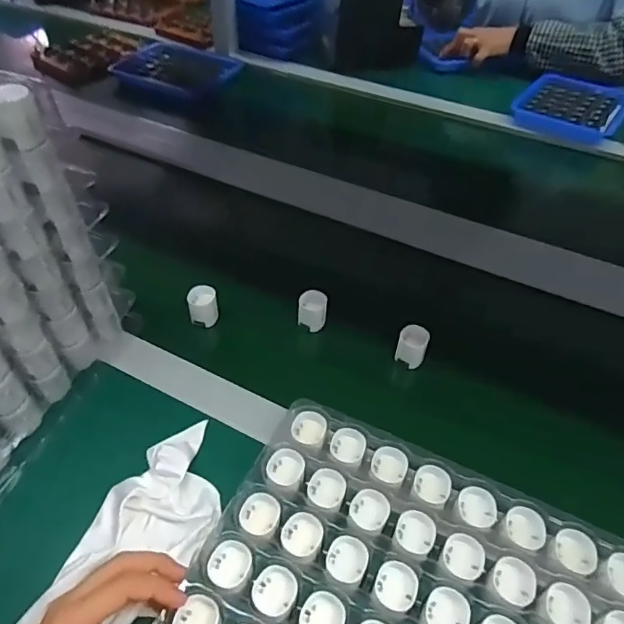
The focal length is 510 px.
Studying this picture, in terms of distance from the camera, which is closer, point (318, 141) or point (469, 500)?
point (469, 500)

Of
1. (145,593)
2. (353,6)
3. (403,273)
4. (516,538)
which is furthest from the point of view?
(353,6)

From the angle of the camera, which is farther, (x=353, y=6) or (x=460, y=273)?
(x=353, y=6)

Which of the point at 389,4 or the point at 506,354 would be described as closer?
the point at 506,354

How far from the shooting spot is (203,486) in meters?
0.42

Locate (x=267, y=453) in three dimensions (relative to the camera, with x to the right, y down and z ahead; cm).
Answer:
(-3.6, 11.4, 40.8)

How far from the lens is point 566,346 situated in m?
0.58

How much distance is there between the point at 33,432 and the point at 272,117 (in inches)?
29.79

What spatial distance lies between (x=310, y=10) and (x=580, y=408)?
924 millimetres

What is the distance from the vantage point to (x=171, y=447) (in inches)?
16.87

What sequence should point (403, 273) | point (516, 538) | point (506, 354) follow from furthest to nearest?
1. point (506, 354)
2. point (403, 273)
3. point (516, 538)

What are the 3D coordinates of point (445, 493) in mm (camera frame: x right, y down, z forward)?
(104, 141, 394)

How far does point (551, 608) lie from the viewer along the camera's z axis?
34.4 cm

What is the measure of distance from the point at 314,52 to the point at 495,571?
40.80 inches

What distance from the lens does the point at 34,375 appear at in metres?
0.43

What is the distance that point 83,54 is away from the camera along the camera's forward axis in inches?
39.59

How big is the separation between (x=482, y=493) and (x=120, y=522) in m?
0.28

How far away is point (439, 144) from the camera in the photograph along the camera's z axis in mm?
977

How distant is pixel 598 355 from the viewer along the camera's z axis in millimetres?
554

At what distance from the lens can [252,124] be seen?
100.1cm

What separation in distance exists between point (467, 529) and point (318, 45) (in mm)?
1006

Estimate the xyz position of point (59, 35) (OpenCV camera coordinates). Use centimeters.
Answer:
(-65.3, -71.4, 130.7)

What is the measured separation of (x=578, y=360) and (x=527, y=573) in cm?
29.1
